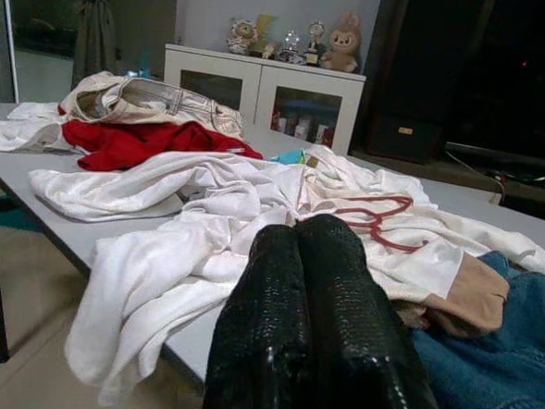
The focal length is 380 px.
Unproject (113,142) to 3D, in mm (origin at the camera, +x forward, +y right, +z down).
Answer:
(632, -273, -108)

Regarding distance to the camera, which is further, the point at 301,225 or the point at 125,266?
the point at 125,266

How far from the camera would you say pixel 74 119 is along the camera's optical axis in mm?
702

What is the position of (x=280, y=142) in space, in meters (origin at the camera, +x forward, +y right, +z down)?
(1.020, 0.023, -0.172)

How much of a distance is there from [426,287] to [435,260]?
1.54 inches

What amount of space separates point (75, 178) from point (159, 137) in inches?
7.59

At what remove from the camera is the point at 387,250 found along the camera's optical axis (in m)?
0.424

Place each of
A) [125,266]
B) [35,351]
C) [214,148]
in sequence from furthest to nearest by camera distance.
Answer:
[35,351] → [214,148] → [125,266]

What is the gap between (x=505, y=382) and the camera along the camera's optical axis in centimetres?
29.4

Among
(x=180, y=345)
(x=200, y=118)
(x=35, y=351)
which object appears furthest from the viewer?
(x=35, y=351)

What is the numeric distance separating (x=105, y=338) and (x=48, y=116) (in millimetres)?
665

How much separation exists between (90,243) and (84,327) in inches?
4.14

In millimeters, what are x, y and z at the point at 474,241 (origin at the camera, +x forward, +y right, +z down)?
(482, 260, 47)

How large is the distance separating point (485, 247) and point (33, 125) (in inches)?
28.67

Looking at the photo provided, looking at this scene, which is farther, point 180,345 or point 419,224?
point 419,224

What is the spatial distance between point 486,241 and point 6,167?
683mm

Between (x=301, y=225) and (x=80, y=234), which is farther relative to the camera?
(x=80, y=234)

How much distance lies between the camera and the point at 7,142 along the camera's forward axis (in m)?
0.609

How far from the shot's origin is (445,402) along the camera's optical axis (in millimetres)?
247

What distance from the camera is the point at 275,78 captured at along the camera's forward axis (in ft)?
4.679

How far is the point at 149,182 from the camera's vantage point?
0.476 metres

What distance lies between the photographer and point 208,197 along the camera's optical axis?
1.511ft

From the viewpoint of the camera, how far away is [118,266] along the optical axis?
327mm
